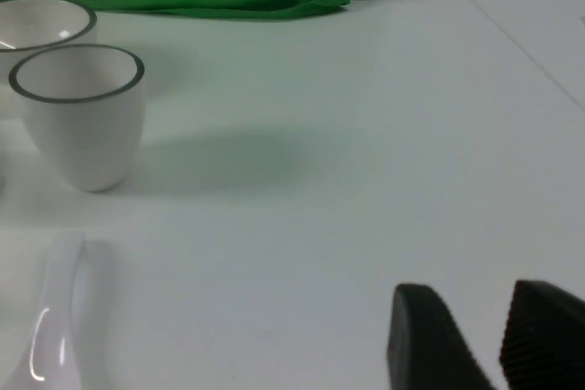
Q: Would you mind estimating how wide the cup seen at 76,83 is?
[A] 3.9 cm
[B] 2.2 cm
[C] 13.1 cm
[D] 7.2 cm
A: [D]
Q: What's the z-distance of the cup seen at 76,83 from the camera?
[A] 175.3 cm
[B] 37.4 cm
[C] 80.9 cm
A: [B]
